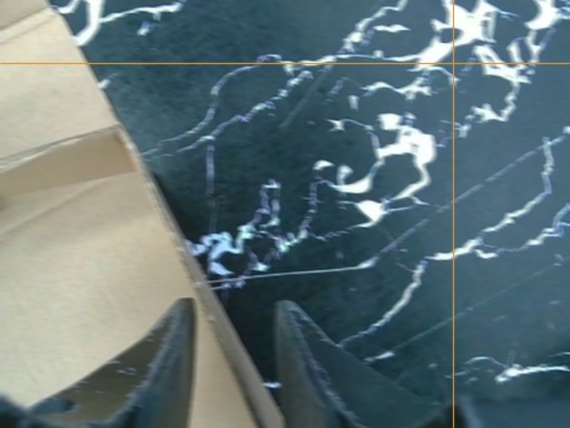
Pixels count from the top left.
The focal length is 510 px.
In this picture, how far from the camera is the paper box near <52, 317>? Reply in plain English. 167 millimeters.
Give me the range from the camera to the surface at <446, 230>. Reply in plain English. Maybe 194 millimeters.
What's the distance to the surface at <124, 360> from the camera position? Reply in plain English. It's about 93 millimeters away.
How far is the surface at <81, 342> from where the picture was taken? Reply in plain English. Roughly 168 millimeters from the viewpoint.
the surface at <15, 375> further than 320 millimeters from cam no
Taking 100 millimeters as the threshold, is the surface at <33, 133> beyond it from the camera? yes
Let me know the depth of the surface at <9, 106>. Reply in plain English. It's 172 millimeters away.
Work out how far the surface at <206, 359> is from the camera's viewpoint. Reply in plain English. The camera is 174 millimeters from the surface at <206, 359>.
